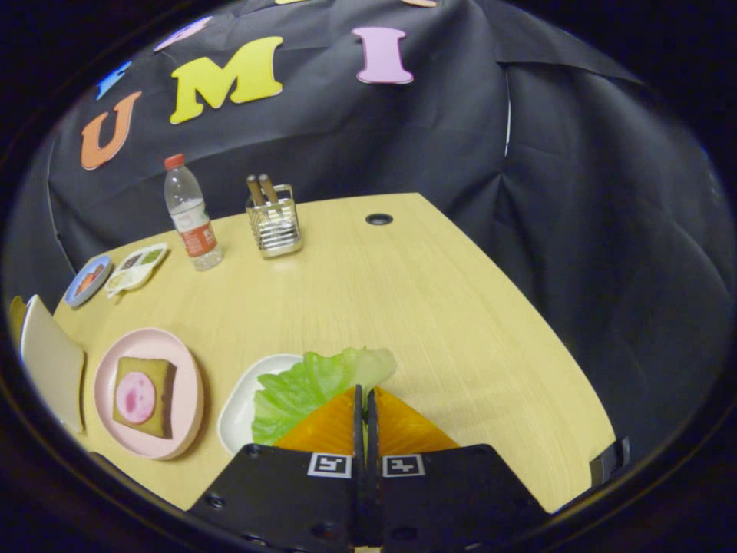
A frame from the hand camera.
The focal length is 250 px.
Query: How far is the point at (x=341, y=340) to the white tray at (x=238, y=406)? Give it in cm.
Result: 14.3 cm
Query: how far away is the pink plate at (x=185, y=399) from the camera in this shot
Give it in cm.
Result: 17.3 cm
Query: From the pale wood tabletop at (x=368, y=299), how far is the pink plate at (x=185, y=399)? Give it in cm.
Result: 27.1 cm
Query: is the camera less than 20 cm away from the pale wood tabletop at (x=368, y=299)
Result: No
